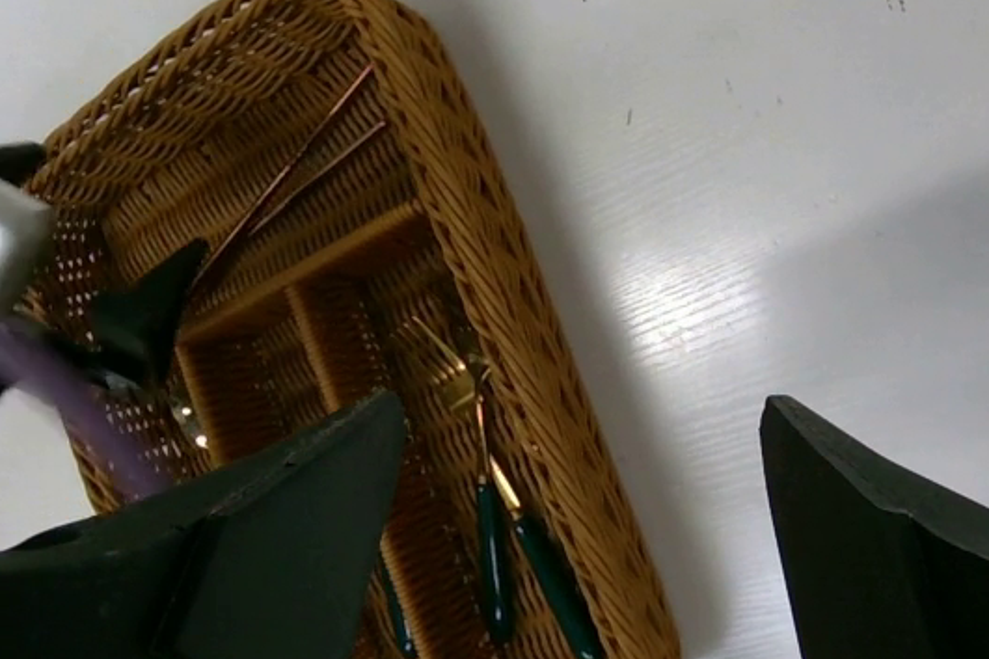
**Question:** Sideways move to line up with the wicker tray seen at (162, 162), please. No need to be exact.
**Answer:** Left 10 in

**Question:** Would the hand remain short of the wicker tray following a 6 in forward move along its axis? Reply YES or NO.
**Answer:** YES

